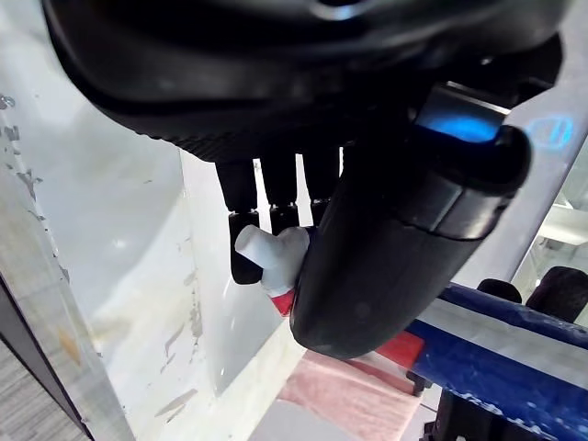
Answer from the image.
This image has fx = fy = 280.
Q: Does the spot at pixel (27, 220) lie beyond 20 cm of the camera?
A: no
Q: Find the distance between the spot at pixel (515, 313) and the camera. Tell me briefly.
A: About 7.3 cm from the camera.
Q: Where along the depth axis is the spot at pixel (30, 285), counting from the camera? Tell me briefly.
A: About 18.9 cm from the camera.
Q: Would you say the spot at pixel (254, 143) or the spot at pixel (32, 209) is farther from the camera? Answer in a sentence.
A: The spot at pixel (32, 209) lies farther out.
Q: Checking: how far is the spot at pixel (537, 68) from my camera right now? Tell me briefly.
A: 4.4 cm from the camera.
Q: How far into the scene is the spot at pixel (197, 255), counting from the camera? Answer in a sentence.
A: It's roughly 21.6 cm from the lens.
